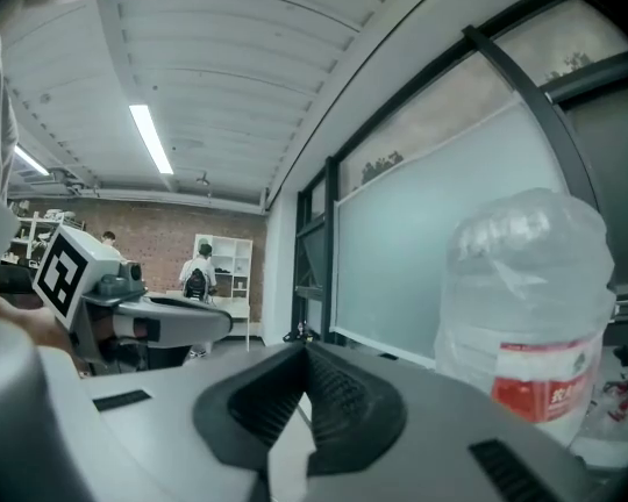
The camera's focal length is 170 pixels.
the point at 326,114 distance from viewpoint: 137 centimetres.
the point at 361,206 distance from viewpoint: 144 centimetres.
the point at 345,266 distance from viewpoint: 157 centimetres.
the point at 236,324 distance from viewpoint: 287 centimetres.
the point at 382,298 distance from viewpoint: 115 centimetres.
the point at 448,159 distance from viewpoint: 76 centimetres.
